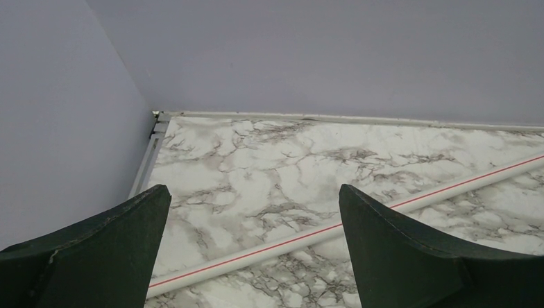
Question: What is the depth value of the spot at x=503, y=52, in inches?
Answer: Roughly 18.9 in from the viewpoint.

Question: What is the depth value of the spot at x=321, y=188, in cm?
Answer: Somewhere near 55.0 cm.

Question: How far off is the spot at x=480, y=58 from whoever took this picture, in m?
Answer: Around 0.494 m.

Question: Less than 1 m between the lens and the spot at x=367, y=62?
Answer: Yes.

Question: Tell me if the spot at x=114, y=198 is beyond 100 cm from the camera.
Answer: No.

